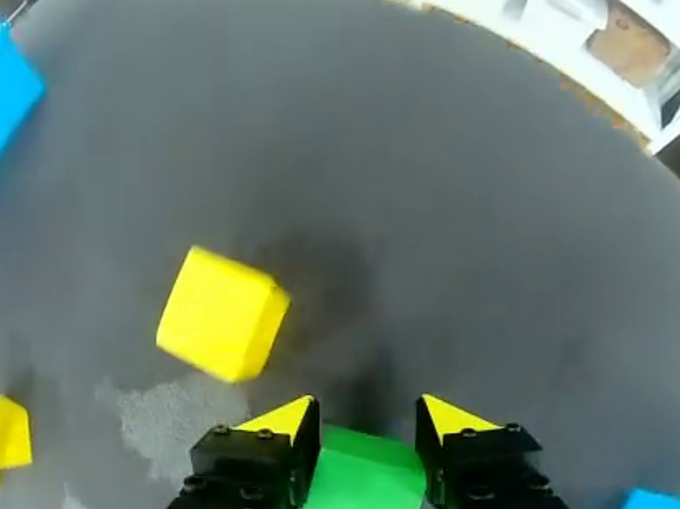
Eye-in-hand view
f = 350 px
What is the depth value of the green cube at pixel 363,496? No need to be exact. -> 0.08m.
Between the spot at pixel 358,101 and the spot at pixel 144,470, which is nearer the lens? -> The spot at pixel 144,470.
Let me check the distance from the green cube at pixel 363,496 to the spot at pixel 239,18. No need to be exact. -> 0.25m.
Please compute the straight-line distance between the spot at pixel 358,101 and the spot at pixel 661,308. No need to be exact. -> 0.18m.
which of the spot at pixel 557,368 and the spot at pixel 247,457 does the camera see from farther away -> The spot at pixel 557,368.
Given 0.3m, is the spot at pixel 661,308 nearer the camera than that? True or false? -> True.
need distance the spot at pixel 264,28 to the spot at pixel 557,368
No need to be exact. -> 0.23m.
